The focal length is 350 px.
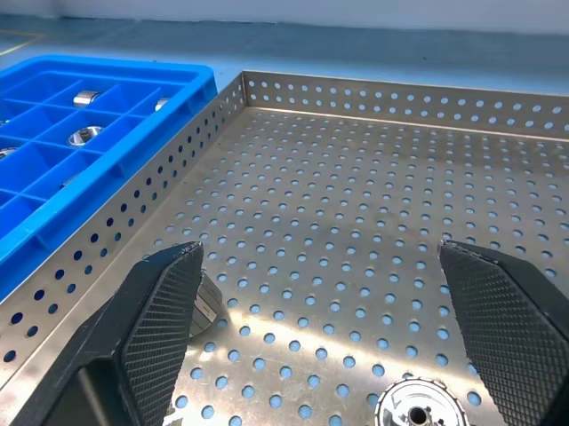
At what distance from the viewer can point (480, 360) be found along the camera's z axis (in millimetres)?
82

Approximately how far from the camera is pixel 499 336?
7.4 cm

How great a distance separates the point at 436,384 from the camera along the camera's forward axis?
159 millimetres

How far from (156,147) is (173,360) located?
0.25 metres

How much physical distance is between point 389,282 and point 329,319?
0.05 m

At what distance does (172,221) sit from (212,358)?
0.12 meters

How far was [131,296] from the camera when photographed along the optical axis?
0.07 m

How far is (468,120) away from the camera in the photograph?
1.164 feet

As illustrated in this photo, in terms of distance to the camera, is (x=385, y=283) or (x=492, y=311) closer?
(x=492, y=311)

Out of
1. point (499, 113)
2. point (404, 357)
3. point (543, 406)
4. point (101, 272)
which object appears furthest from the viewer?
point (499, 113)

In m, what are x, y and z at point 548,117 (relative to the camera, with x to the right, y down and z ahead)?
(0.252, -0.090, 0.328)

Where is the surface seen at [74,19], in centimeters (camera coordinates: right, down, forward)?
(-45.6, -43.3, 78.3)

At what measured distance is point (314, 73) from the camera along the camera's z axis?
19.53 inches

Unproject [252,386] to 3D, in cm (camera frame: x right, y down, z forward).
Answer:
(-1.4, 9.3, 18.9)

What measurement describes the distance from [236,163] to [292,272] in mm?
142

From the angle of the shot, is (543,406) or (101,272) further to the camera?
(101,272)

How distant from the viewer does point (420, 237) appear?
0.26 meters

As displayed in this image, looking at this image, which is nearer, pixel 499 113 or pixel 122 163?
pixel 122 163

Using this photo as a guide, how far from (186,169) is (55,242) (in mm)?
136

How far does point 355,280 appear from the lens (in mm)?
235

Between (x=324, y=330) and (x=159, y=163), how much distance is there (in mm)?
184

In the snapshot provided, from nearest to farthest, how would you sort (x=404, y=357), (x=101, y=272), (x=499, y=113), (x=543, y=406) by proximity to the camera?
1. (x=543, y=406)
2. (x=404, y=357)
3. (x=101, y=272)
4. (x=499, y=113)

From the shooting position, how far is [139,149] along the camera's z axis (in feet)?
0.91
